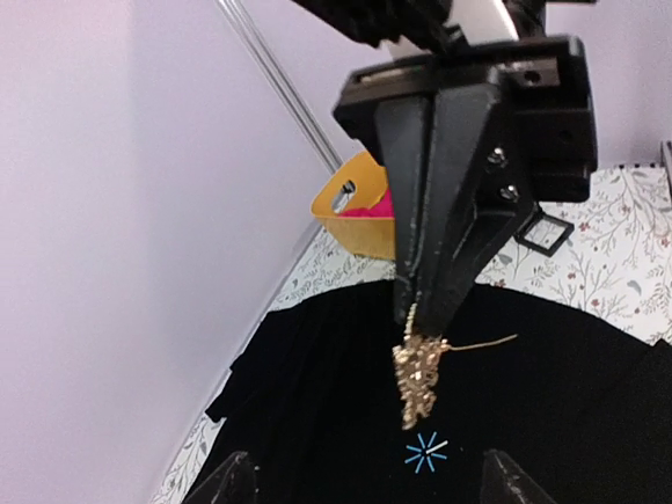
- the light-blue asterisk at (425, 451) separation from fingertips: 14.6 inches
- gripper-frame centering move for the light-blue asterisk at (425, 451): right 2.6 inches / down 11.1 inches
